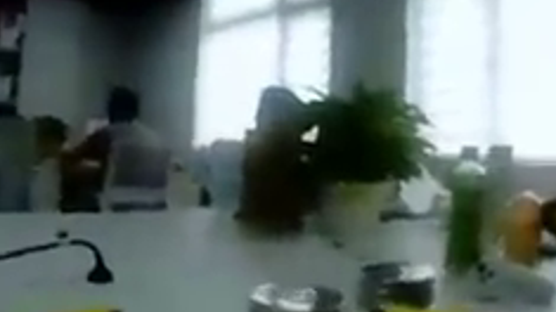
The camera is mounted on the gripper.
**If I push the potted plant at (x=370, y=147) from its right side, will it move away from the centre or toward the centre of the photo?
(a) away from the centre (b) toward the centre**
b

**To move the potted plant farther from the middle of the picture, which way would it have to go, left or right?
(a) left (b) right**
b

